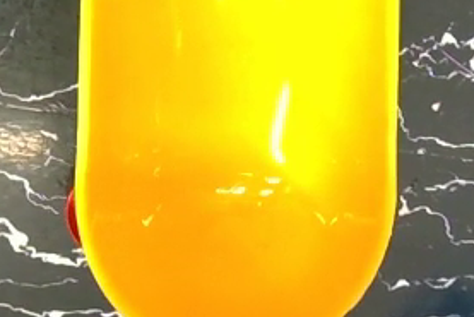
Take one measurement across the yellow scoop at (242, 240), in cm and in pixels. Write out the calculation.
Real span ≈ 5.5 cm
Edge pixels: (82, 238), (386, 243)
Apparent span = √((386 − 82)² + (243 − 238)²) = 304 px
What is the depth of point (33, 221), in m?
0.347
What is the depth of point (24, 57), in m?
0.297
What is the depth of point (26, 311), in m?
0.380
